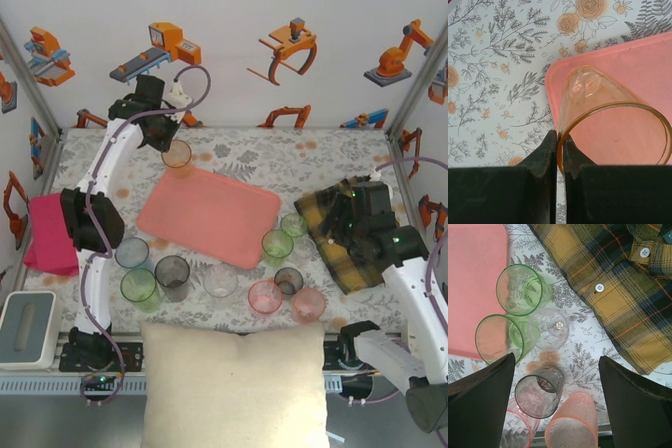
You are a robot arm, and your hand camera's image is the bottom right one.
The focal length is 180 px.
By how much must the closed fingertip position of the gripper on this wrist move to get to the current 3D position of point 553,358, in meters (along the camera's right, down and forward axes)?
(-0.010, 0.024, 0.199)

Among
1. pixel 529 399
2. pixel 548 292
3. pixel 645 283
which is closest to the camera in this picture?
pixel 645 283

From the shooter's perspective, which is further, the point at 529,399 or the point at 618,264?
the point at 529,399

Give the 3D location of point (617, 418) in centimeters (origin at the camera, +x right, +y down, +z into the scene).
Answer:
(3.3, 4.7, 10.3)

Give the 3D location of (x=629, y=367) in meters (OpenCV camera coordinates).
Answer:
(0.119, 0.054, 0.312)

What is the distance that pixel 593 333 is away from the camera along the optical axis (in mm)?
320

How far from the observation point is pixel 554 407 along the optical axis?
11.48 inches

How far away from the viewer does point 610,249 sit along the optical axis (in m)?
0.25

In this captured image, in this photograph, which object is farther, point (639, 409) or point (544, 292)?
point (544, 292)

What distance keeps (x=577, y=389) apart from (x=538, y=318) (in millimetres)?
154

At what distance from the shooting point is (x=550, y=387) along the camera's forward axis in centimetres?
35.8

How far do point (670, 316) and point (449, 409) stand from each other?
276 millimetres

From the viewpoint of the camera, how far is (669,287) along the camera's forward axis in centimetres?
24.7

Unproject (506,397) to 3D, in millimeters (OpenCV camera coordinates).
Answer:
(-37, 43, 127)

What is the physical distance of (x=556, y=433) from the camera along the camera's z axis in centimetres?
26.4

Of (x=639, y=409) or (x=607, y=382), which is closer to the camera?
(x=639, y=409)

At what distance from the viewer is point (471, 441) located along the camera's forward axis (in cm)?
8.0

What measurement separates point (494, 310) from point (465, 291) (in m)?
0.08

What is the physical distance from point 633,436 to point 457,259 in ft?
1.38

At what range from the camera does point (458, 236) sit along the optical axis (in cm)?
35.3

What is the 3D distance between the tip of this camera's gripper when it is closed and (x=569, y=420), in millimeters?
143

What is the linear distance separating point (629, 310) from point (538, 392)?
0.713ft

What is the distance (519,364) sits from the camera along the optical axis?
14.61 inches

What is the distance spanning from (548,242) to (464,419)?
0.927ft

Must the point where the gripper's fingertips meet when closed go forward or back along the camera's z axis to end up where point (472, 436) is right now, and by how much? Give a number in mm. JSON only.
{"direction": "back", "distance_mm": 71}

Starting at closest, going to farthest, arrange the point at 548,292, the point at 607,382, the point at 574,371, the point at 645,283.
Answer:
the point at 607,382 → the point at 645,283 → the point at 548,292 → the point at 574,371

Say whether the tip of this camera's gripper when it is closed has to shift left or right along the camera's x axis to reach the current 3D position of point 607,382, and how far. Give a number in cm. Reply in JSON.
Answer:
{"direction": "right", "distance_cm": 3.5}
